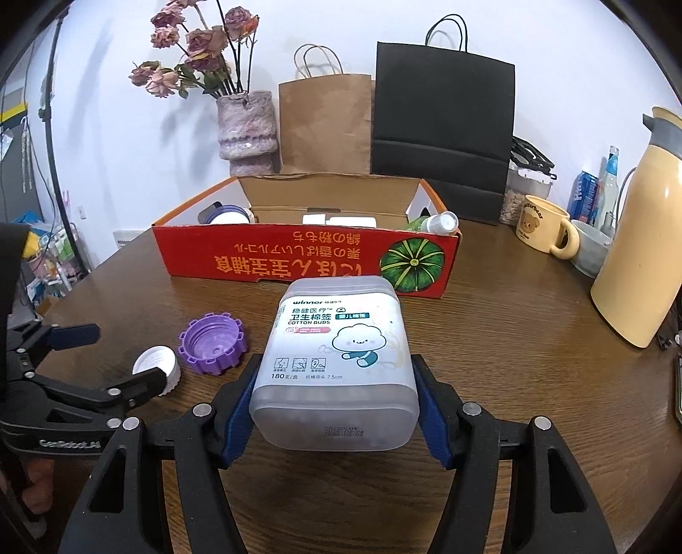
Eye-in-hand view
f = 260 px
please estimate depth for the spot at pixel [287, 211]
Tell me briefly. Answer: In camera coordinates, the spot at pixel [287, 211] has a depth of 17 inches.
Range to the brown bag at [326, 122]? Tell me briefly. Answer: In this image, the depth of the brown bag at [326, 122] is roughly 17 inches.
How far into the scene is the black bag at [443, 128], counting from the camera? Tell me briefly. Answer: From the lens, the black bag at [443, 128] is about 14 inches away.
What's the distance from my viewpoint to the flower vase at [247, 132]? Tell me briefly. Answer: From the viewpoint of this photo, the flower vase at [247, 132] is 17 inches away.
